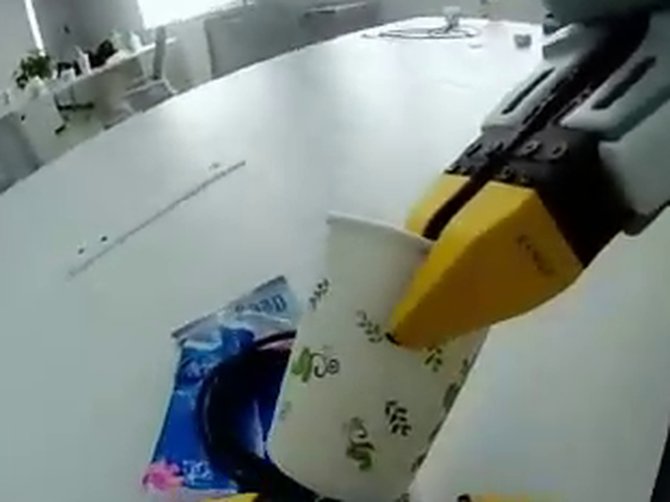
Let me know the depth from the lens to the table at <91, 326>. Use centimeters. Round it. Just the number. 38
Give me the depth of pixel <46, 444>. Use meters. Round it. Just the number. 0.27
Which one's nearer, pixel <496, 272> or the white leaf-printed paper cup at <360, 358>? pixel <496, 272>
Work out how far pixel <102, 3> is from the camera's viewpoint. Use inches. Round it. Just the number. 169
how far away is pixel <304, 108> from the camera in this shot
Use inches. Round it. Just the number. 32
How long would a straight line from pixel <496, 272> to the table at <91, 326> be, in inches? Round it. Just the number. 16
